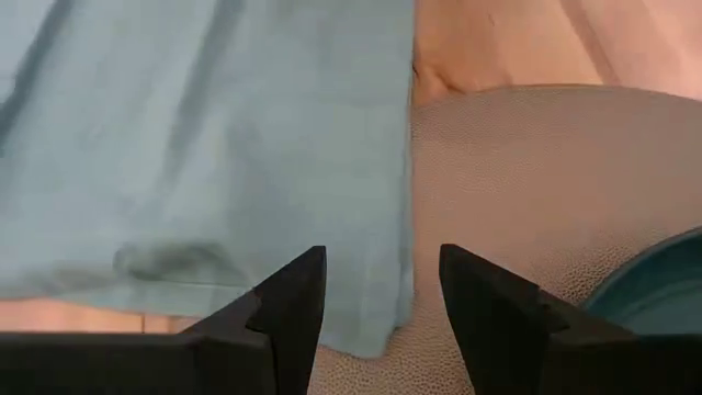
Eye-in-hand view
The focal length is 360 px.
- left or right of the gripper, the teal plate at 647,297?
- Right.
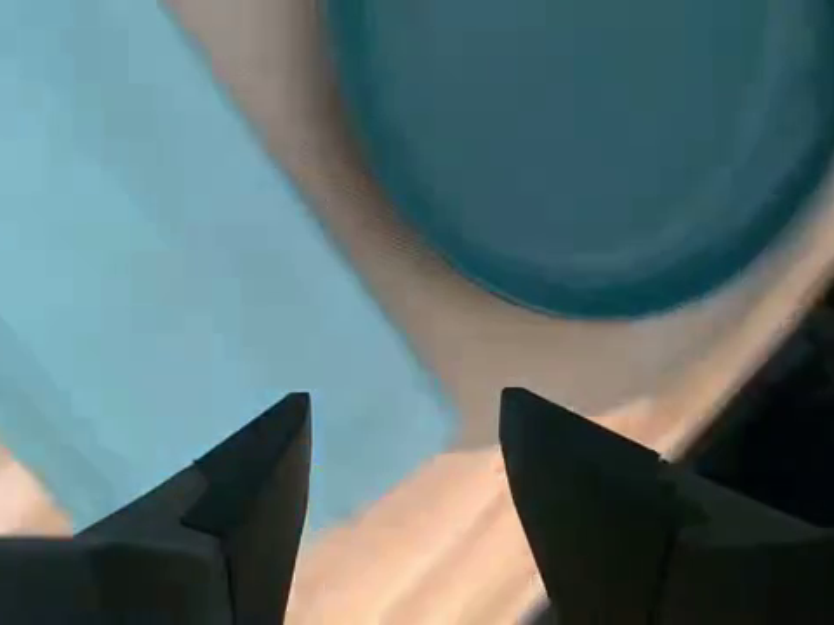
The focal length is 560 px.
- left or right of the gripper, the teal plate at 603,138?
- Right.
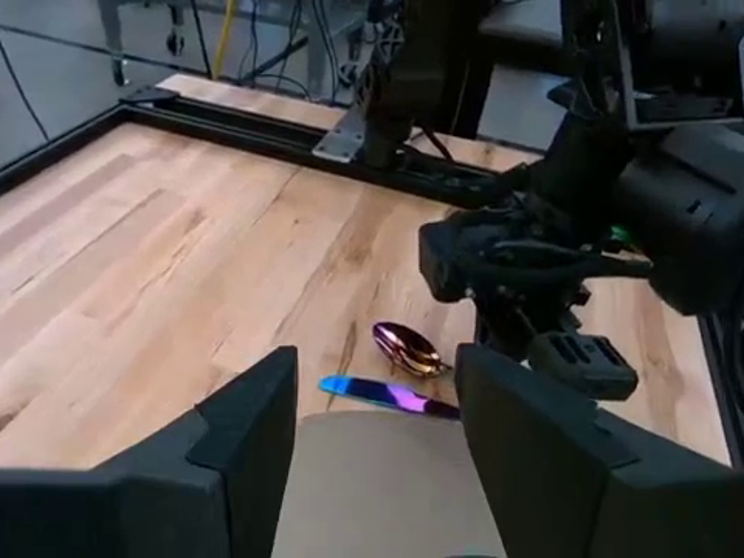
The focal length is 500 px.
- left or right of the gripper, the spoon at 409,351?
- Right.
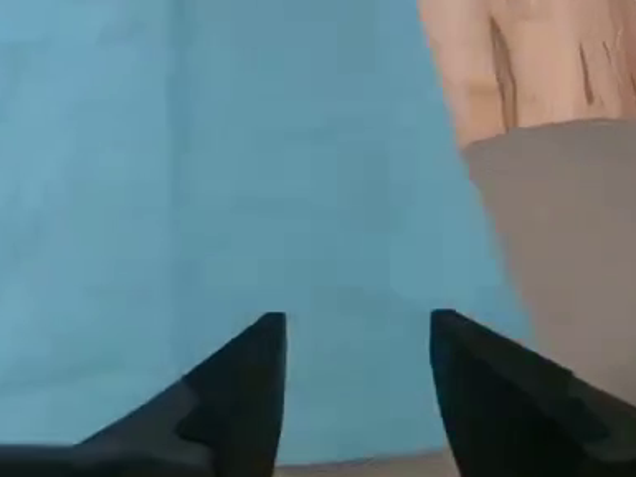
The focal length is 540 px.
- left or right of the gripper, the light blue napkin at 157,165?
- Left.
